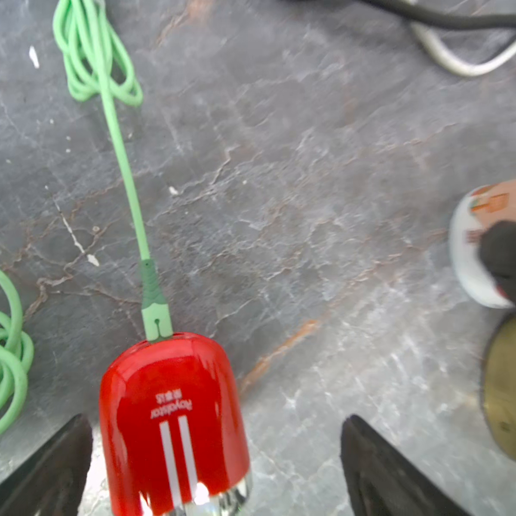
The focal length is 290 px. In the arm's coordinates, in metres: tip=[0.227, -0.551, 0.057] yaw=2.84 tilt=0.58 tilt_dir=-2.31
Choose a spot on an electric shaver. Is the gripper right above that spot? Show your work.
Electric shaver: pixel (171, 424)
Spot straight below the gripper: (207, 405)
Error right in the image: about -0.013 m
Error up in the image: about -0.005 m
Image right, in the arm's axes = (cos(yaw), sin(yaw)) = (cos(2.84), sin(2.84)) = (-0.955, 0.297)
Image up, in the arm's axes = (-sin(yaw), cos(yaw)) = (-0.297, -0.955)
Move = error right * image right + error up * image up = -0.013 * (-0.955, 0.297) + (-0.005) * (-0.297, -0.955) = (0.014, 0.001) m
Goal = tip + move = (0.227, -0.551) + (0.014, 0.001) = (0.241, -0.550) m
Distance to move = sqrt(0.014^2 + 0.001^2) = 0.014 m
Lined up (within 0.02 m)? 0.014 < 0.02, so yes
